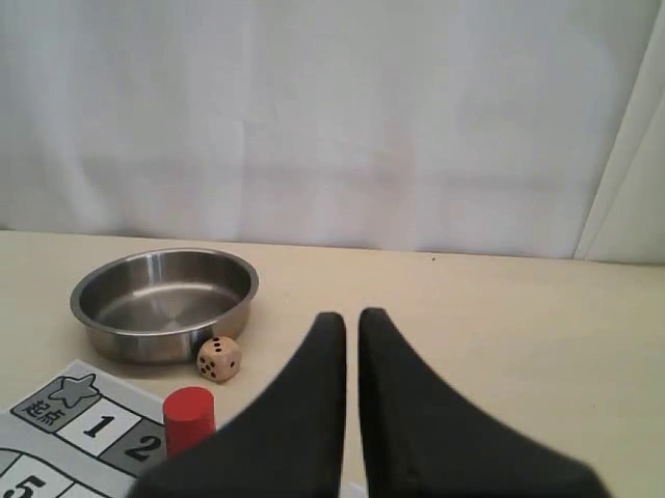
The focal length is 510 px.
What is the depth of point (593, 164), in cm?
66.3
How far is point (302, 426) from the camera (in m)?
0.069
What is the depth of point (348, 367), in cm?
47.7
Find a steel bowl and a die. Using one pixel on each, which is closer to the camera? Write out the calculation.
Steel bowl: pixel (149, 306), depth ≈ 56.2 cm
Die: pixel (220, 355), depth ≈ 44.3 cm
Compare the depths: 44.3 < 56.2
Closer: die
